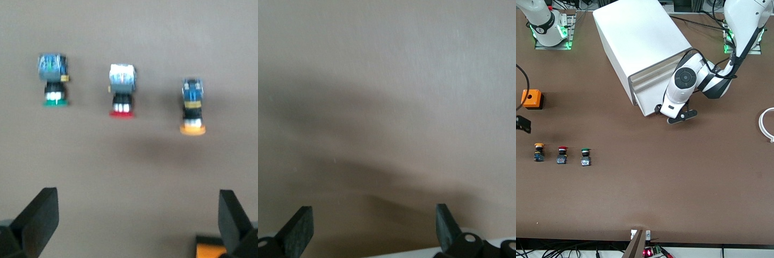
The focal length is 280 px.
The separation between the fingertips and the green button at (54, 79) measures 296mm.
